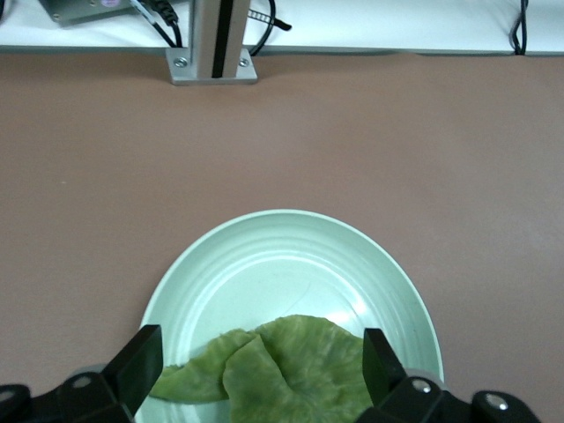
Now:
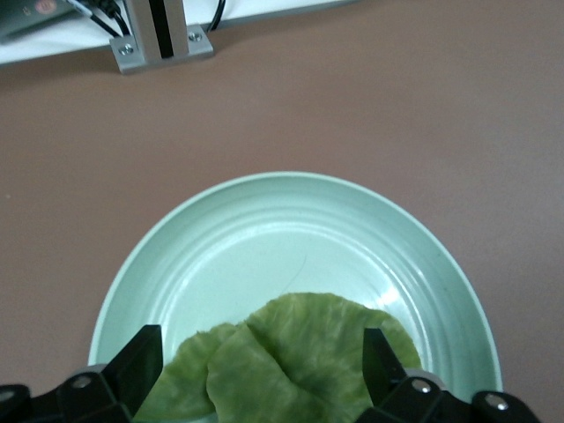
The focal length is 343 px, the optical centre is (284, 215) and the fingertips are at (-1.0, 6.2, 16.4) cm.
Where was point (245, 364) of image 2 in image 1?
[255, 367]
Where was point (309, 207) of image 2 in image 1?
[319, 243]
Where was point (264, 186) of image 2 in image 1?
[284, 219]
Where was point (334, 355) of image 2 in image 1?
[321, 369]
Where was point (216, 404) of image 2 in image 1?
[229, 395]
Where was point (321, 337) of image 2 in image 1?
[313, 352]
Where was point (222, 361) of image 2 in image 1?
[238, 362]
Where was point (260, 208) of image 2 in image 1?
[279, 236]
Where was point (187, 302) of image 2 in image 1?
[213, 308]
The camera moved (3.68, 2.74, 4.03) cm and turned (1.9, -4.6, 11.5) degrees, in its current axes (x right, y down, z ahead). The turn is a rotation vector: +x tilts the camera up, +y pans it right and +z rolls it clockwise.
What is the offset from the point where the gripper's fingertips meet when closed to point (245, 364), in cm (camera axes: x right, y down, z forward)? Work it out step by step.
Same point in image 1: (255, 367)
Lens distortion: small
Without the rotation = (255, 367) rotated by (-1.9, 4.6, -11.5) degrees = (315, 381)
Shift in x = 315 − 245 = 70 px
Pixels from centre = 315 − 284 = 31 px
Depth = (focal length × move right − pixels from centre × move ahead) ÷ shift = (343 × 3.68 − 31 × 4.03) ÷ 70 = (1262.24 − 124.93) ÷ 70 = 1137.31 ÷ 70 = 16.2 cm
Right of the camera = (x − centre x) × depth ÷ focal length = (245 − 284) × 16.2 ÷ 343 = -1.8 cm
Down from the camera = (y − centre y) × depth ÷ focal length = (364 − 215) × 16.2 ÷ 343 = 7.0 cm
From the fingertips = (right, down, depth) − fingertips = (-1.8, 7.0, 16.2) − (-1.0, 6.2, 16.4) = (-0.8, 0.8, -0.2) cm
Is that point where the fingertips would close? yes
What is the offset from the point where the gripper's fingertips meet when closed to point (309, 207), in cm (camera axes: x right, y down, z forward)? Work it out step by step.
Same point in image 1: (319, 243)
Lens distortion: small
Without the rotation = (319, 243) rotated by (-1.9, 4.6, -11.5) degrees = (353, 244)
Shift in x = 353 − 309 = 44 px
Pixels from centre = 353 − 284 = 69 px
Depth = (focal length × move right − pixels from centre × move ahead) ÷ shift = (343 × 3.68 − 69 × 4.03) ÷ 44 = (1262.24 − 278.07) ÷ 44 = 984.17 ÷ 44 = 22.4 cm
Right of the camera = (x − centre x) × depth ÷ focal length = (309 − 284) × 22.4 ÷ 343 = 1.6 cm
Down from the camera = (y − centre y) × depth ÷ focal length = (207 − 215) × 22.4 ÷ 343 = -0.5 cm
From the fingertips = (right, down, depth) − fingertips = (1.6, -0.5, 22.4) − (-1.0, 6.2, 16.4) = (2.6, -6.7, 6.0) cm
Is that point where the fingertips would close? no
